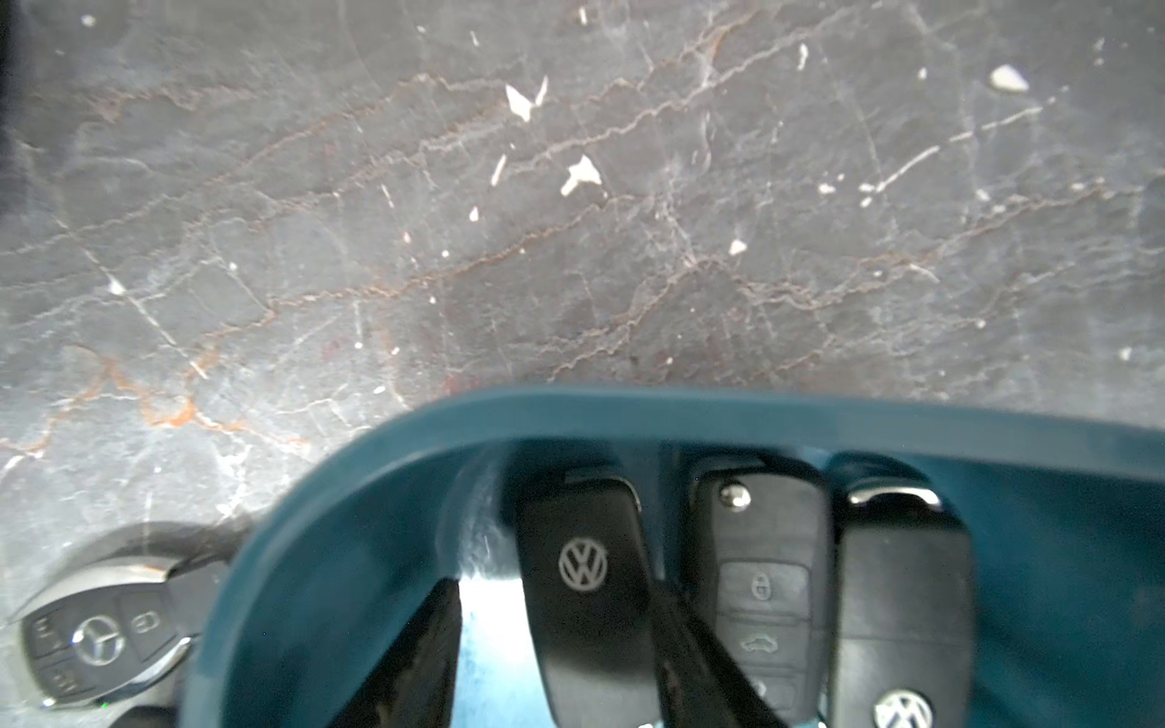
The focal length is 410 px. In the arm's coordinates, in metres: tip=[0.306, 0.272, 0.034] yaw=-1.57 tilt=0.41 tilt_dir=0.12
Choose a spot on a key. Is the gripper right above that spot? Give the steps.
Key: pixel (585, 566)
Where the gripper would land: (564, 588)
Offset right in the picture ≈ 0.005 m
Offset up in the picture ≈ 0.005 m
Picture right, in the arm's axes = (cos(yaw), sin(yaw)) = (cos(-1.57), sin(-1.57)) = (0.001, -1.000)
Picture up, in the arm's axes = (-sin(yaw), cos(yaw)) = (1.000, 0.001)
Move = offset right × picture right + offset up × picture up = 0.005 × (0.001, -1.000) + 0.005 × (1.000, 0.001) = (0.005, -0.005) m
New position = tip + move = (0.306, 0.272) + (0.005, -0.005) = (0.311, 0.267) m
Length of the move = √(0.005² + (-0.005)²) = 0.007 m
Lined up (within 0.02 m)? 0.007 < 0.02, so yes
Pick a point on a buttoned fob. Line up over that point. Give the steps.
Buttoned fob: pixel (763, 585)
Where the gripper would land: (564, 588)
Offset right in the picture ≈ 0.047 m
Offset up in the picture ≈ 0.002 m
Picture right, in the arm's axes = (cos(yaw), sin(yaw)) = (cos(-1.57), sin(-1.57)) = (0.001, -1.000)
Picture up, in the arm's axes = (-sin(yaw), cos(yaw)) = (1.000, 0.001)
Move = offset right × picture right + offset up × picture up = 0.047 × (0.001, -1.000) + 0.002 × (1.000, 0.001) = (0.002, -0.047) m
New position = tip + move = (0.306, 0.272) + (0.002, -0.047) = (0.308, 0.225) m
Length of the move = √(0.002² + (-0.047)²) = 0.047 m
Lined up before the move (within 0.02 m)? 0.047 ≥ 0.02, so no
